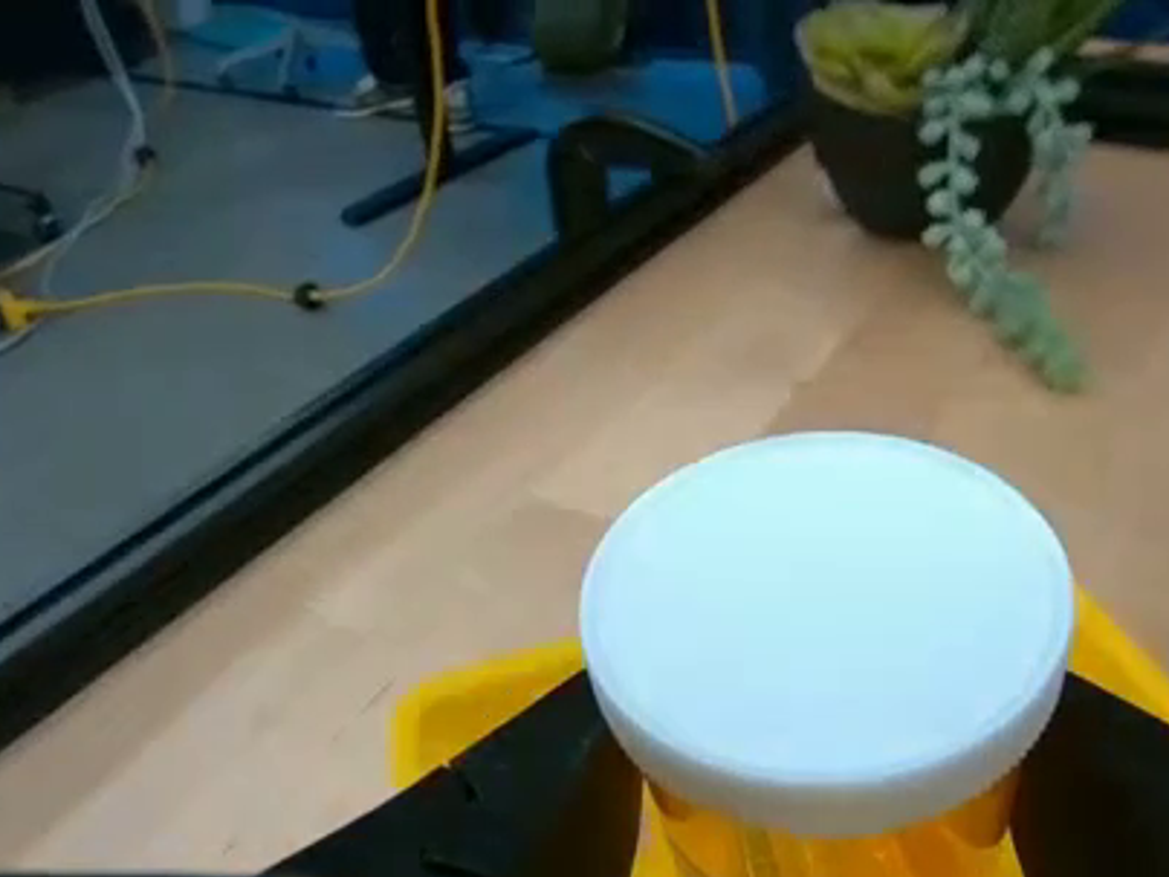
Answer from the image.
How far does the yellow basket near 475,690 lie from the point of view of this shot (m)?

0.146 m

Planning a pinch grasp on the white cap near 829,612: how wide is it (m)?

0.041 m

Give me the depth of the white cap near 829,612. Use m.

0.081 m

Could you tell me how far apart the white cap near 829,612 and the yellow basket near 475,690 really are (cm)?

8.2 cm

